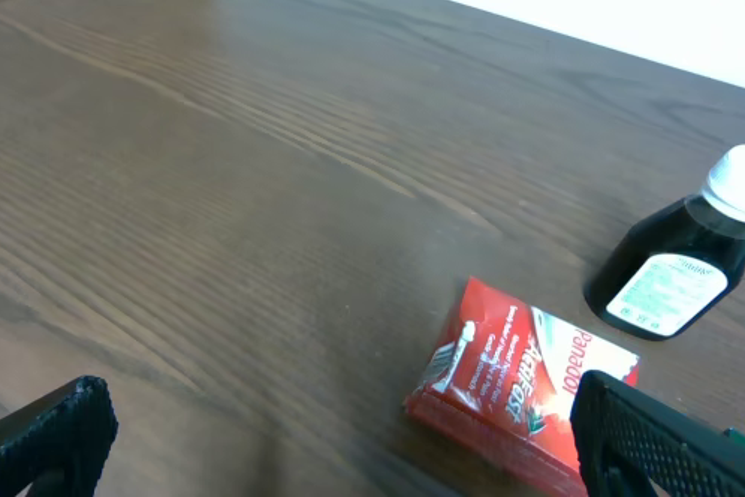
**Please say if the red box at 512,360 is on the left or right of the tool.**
From what I can see, right.

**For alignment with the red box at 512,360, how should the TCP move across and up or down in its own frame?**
Shift 81mm right and 75mm down.

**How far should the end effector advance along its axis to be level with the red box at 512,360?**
I'd say 97mm.

